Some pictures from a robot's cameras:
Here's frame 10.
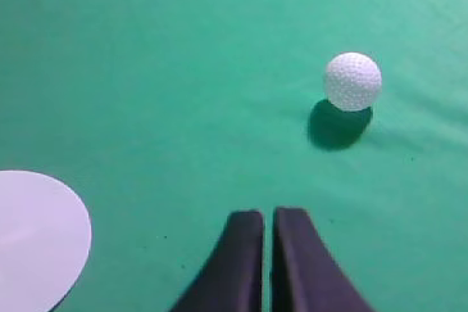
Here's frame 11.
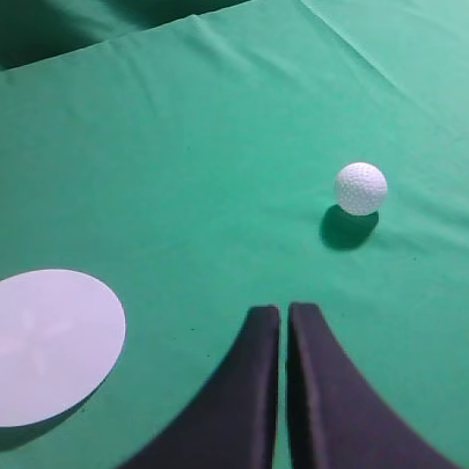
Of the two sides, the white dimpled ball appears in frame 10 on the right.
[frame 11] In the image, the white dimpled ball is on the right.
